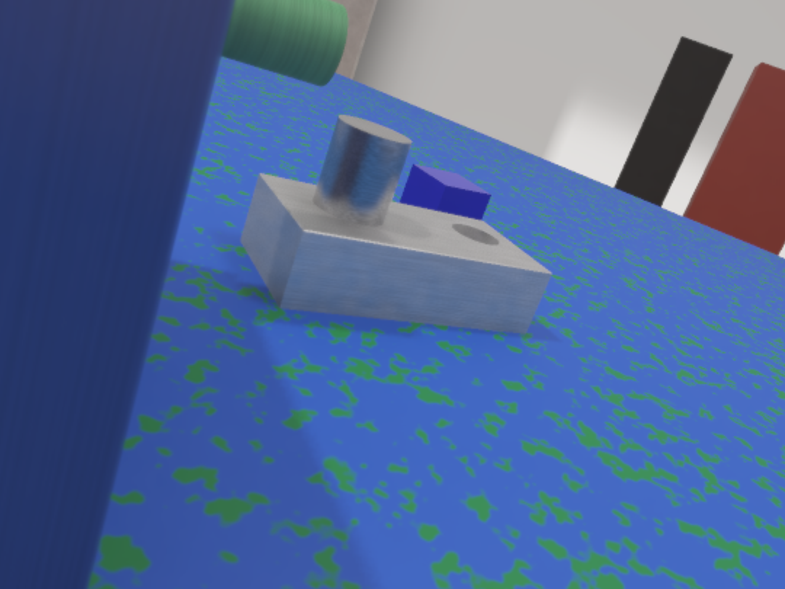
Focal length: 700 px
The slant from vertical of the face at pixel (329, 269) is 0 degrees.
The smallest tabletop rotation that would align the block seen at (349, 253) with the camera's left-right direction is 25 degrees.
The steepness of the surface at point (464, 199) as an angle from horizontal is 90 degrees.
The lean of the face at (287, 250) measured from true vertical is 0 degrees.
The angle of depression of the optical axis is 21 degrees.
